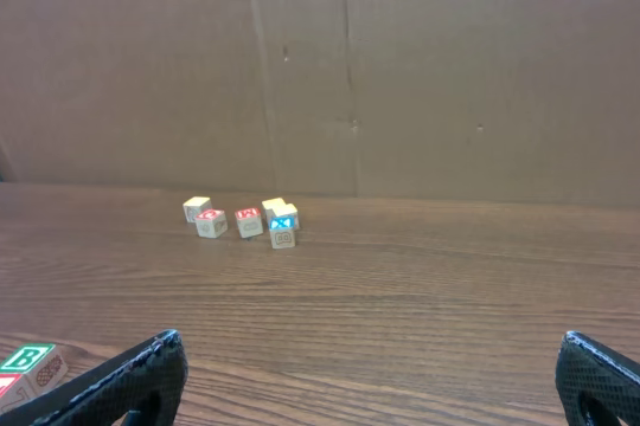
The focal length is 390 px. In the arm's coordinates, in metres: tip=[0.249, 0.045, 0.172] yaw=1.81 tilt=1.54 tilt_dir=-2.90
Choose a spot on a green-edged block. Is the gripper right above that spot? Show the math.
Green-edged block: pixel (23, 360)
Spot straight below the gripper: below the picture
Error right in the picture ≈ -0.289 m
Error up in the picture ≈ 0.153 m
Picture right, in the arm's axes = (cos(yaw), sin(yaw)) = (cos(1.81), sin(1.81)) = (-0.237, 0.972)
Picture up, in the arm's axes = (-sin(yaw), cos(yaw)) = (-0.972, -0.237)
Move = error right × picture right + error up × picture up = -0.289 × (-0.237, 0.972) + 0.153 × (-0.972, -0.237) = (-0.080, -0.317) m
New position = tip + move = (0.249, 0.045) + (-0.080, -0.317) = (0.169, -0.272) m
Distance to move = √((-0.080)² + (-0.317)²) = 0.327 m
Lined up (within 0.02 m)? 0.327 ≥ 0.02, so no
